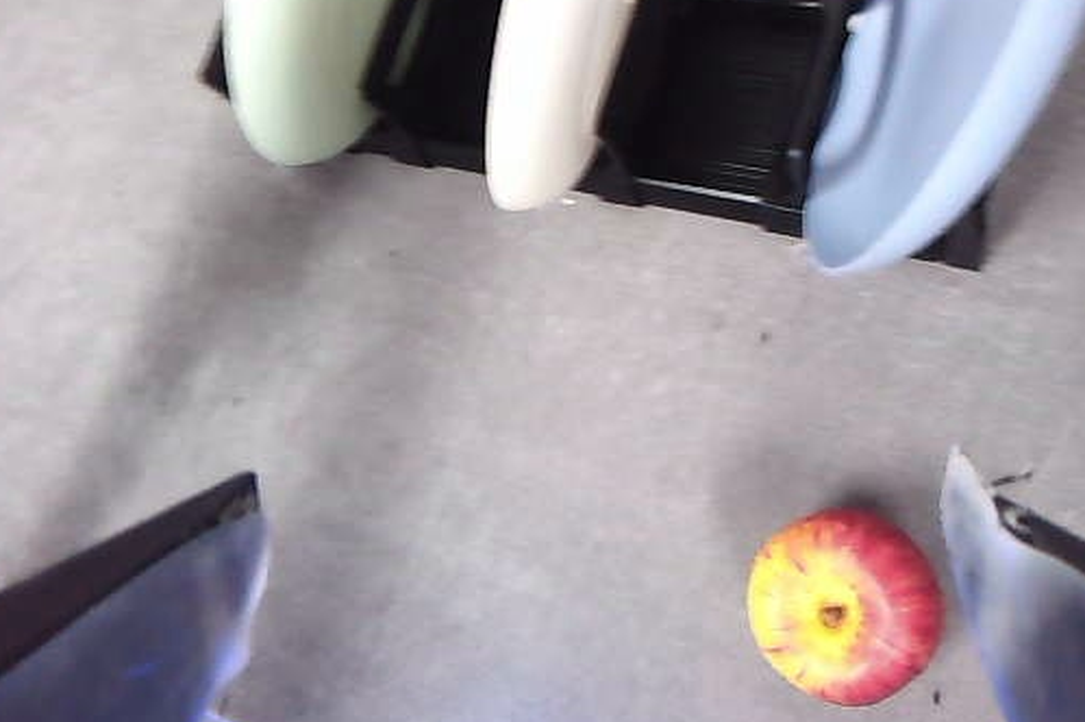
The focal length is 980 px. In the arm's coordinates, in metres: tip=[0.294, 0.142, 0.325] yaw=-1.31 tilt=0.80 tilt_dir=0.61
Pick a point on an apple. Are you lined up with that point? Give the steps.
Apple: pixel (842, 586)
Going straight down, the gripper lands at: (859, 631)
Error right in the picture ~ 0.002 m
Error up in the picture ~ 0.013 m
Picture right, in the arm's axes = (cos(yaw), sin(yaw)) = (cos(-1.31), sin(-1.31)) = (0.258, -0.966)
Picture up, in the arm's axes = (-sin(yaw), cos(yaw)) = (0.966, 0.258)
Move = error right * picture right + error up * picture up = 0.002 * (0.258, -0.966) + 0.013 * (0.966, 0.258) = (0.013, 0.001) m
Target = tip + move = (0.294, 0.142) + (0.013, 0.001) = (0.307, 0.143) m
Length of the move = sqrt(0.013**2 + 0.001**2) = 0.013 m
Lined up (within 0.02 m)? 0.013 < 0.02, so yes
